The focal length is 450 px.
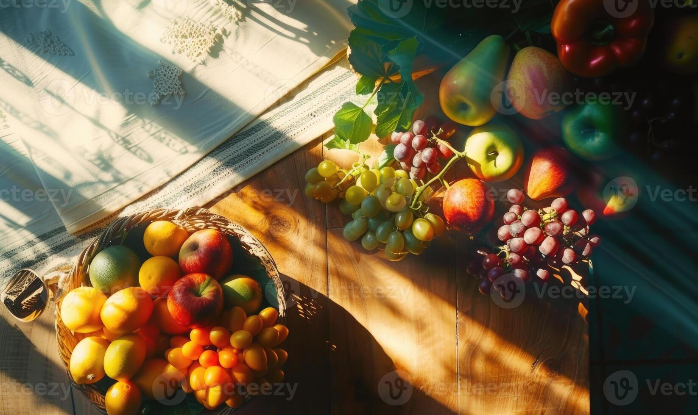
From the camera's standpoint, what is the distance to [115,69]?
1.09 m

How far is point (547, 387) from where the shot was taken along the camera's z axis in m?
1.11

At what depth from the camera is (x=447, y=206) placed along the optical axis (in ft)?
3.34

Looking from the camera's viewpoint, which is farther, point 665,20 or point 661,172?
point 661,172

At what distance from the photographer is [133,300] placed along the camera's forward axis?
85 centimetres

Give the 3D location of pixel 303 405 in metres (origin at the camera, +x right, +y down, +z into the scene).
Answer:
(-0.11, 0.48, 1.08)

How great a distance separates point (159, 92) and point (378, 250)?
2.17ft

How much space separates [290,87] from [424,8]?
358mm

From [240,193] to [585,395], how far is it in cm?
100

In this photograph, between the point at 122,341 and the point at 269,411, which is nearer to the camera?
the point at 122,341

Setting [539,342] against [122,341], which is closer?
[122,341]

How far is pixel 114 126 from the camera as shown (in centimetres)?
110

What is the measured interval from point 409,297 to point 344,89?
0.54 meters

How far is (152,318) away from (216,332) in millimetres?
167

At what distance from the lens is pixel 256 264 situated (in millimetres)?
1015

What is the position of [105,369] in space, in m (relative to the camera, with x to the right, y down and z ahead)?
(-0.47, 0.31, 0.86)

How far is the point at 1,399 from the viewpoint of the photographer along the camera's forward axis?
1.08 meters

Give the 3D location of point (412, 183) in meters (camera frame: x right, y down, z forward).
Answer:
(0.14, -0.06, 1.01)

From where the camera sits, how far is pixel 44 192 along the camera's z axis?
1.10 meters

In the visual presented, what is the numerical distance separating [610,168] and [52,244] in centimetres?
133

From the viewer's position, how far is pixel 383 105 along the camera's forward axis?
38.9 inches
